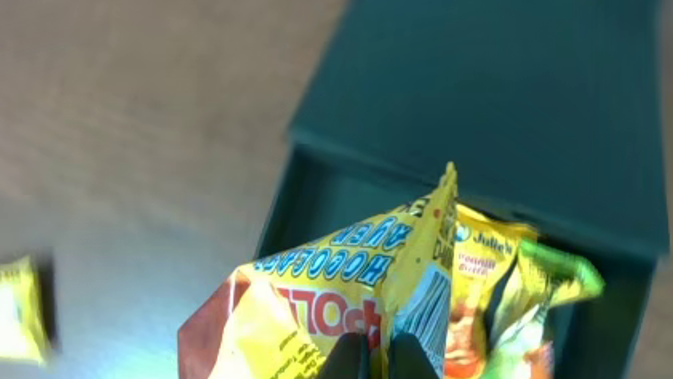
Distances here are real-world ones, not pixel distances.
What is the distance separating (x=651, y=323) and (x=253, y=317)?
318mm

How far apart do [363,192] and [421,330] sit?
0.769 feet

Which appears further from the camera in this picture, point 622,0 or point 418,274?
point 622,0

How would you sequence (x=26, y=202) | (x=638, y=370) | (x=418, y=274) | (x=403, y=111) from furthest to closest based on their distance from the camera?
1. (x=26, y=202)
2. (x=638, y=370)
3. (x=403, y=111)
4. (x=418, y=274)

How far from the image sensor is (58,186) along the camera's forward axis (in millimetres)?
346

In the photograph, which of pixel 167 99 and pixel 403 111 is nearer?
pixel 403 111

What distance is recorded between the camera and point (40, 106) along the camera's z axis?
351mm

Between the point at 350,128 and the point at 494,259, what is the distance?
0.111 metres

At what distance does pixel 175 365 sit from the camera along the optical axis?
0.335 metres

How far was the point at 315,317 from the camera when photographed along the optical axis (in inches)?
3.87

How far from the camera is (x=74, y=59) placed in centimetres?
35.2

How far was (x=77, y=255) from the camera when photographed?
1.124ft

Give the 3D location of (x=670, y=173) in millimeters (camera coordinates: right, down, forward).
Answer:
(225, -11, 332)

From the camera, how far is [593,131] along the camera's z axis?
0.920ft

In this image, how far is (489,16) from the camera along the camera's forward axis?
32.0 cm

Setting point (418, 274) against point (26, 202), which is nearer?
point (418, 274)

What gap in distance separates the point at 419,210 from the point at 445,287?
18 mm

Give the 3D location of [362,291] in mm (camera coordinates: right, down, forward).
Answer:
(5, 18, 92)

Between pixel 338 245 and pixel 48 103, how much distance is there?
0.314 meters

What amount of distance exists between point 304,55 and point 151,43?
10.2cm

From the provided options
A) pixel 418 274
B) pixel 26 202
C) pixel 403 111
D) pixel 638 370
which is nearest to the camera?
pixel 418 274

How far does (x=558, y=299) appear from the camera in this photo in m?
0.288

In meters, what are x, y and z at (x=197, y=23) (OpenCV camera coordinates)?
(-0.092, -0.111, 0.351)
